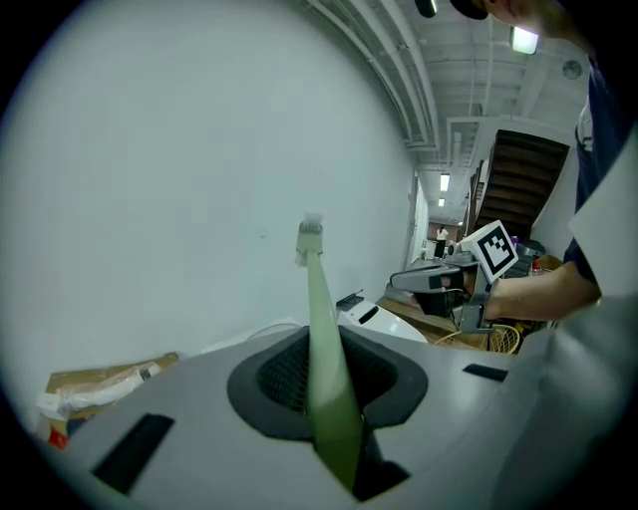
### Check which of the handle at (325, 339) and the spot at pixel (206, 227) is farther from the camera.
The spot at pixel (206, 227) lies farther out.

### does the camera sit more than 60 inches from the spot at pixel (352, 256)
Nope

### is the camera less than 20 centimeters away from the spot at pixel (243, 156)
Nope

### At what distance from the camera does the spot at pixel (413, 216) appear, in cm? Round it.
Roughly 254 centimeters.

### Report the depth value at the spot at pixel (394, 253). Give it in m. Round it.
I'd estimate 2.09 meters.

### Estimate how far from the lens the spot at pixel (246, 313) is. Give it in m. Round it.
Looks like 0.55 meters.

